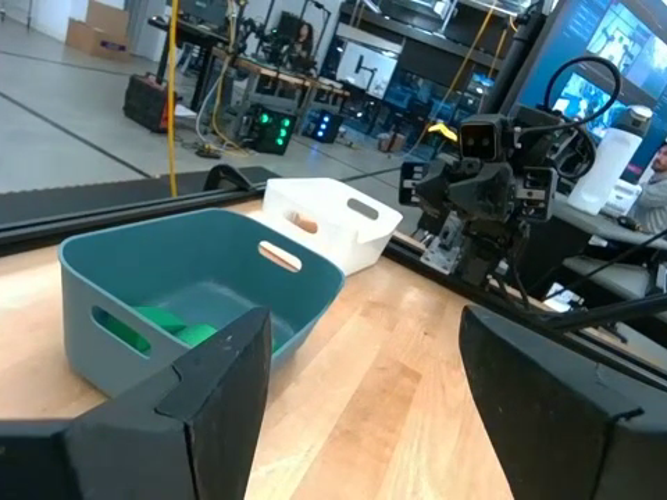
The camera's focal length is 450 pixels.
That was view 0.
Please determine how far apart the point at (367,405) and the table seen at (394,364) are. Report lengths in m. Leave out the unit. 0.081
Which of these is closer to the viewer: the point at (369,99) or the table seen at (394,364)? table seen at (394,364)
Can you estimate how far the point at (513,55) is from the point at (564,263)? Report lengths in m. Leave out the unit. 0.500
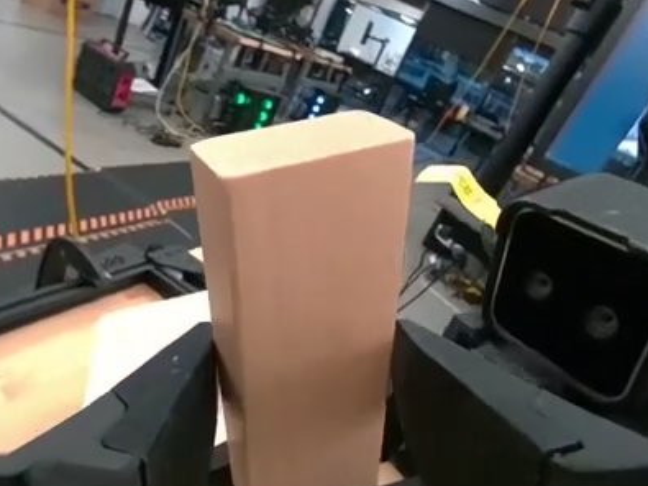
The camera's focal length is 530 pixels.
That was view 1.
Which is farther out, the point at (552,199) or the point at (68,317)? point at (68,317)
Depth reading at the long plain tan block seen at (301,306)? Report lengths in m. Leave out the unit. 0.088
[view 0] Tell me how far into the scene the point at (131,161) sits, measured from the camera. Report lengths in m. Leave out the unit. 2.939
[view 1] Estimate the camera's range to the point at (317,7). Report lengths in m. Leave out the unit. 4.956
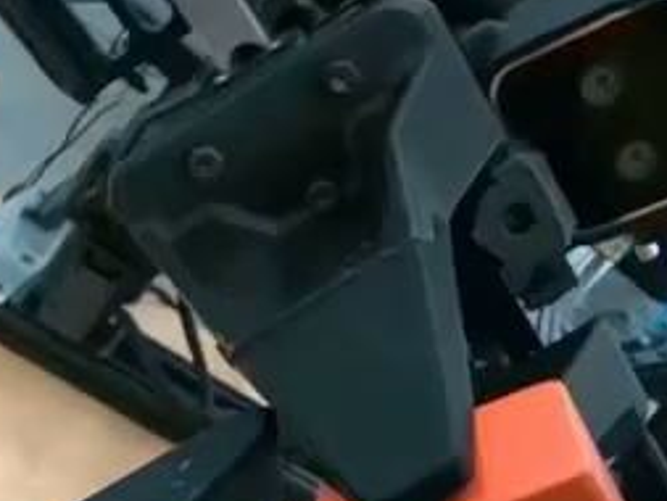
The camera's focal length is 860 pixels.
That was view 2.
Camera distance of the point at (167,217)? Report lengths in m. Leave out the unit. 0.135
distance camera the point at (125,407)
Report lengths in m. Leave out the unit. 0.516
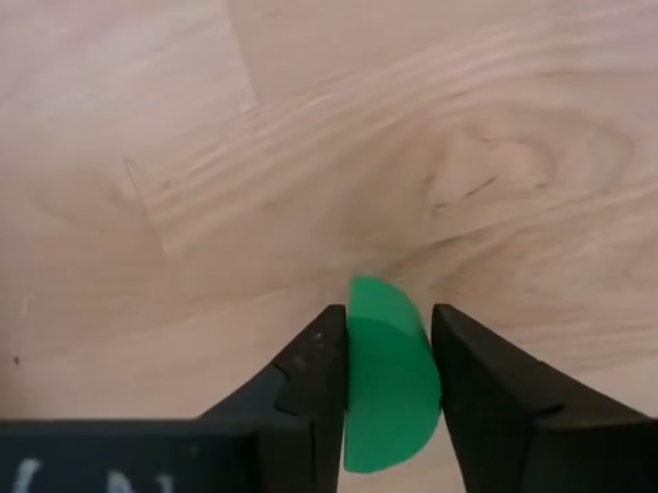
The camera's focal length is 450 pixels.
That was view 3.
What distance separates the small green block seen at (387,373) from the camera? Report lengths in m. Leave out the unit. 0.090
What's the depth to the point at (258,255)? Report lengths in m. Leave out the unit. 0.118
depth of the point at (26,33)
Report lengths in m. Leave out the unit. 0.109
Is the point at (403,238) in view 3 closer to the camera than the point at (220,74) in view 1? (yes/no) Yes
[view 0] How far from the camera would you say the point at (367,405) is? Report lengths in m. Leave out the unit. 0.374
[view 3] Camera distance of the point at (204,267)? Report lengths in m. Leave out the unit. 0.120
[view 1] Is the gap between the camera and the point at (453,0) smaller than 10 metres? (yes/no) Yes
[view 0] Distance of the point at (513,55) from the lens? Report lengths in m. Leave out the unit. 1.063
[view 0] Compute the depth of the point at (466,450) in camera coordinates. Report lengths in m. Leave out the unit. 0.369
